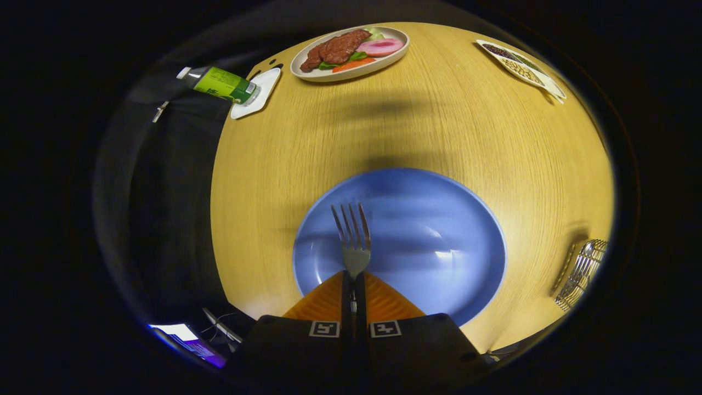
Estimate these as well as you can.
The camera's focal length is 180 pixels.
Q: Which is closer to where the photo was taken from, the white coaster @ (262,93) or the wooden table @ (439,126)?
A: wooden table
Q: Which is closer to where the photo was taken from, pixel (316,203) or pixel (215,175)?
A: pixel (316,203)
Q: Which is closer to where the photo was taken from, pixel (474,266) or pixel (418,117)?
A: pixel (474,266)
